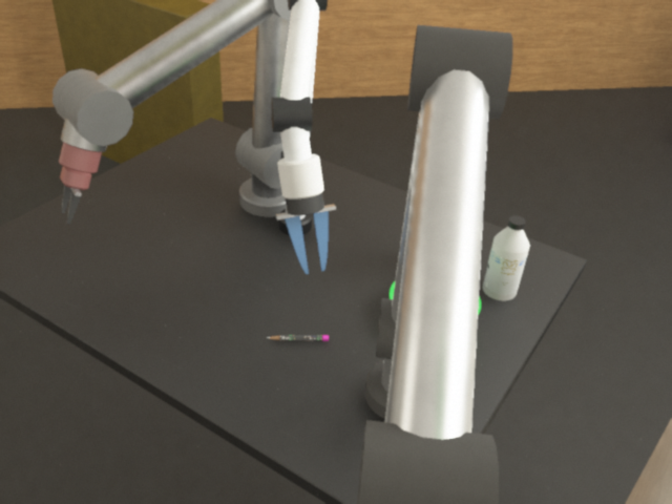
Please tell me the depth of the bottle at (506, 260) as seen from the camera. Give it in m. 1.28
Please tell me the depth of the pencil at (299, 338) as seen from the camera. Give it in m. 1.21
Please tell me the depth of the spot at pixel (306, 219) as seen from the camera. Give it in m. 1.46
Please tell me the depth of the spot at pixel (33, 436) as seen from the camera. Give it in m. 2.13
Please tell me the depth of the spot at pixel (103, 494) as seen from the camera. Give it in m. 1.99
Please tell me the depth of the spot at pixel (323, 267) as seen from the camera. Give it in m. 1.15
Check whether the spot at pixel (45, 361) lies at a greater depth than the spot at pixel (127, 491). yes
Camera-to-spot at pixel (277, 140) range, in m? 1.44
